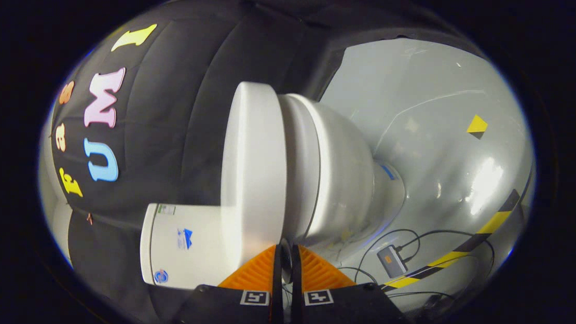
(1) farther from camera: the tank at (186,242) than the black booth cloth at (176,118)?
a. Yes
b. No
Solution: b
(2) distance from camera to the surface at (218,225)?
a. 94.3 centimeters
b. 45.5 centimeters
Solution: b
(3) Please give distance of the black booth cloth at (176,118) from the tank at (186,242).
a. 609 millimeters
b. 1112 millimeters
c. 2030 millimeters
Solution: a
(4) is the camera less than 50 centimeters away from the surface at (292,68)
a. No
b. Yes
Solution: a
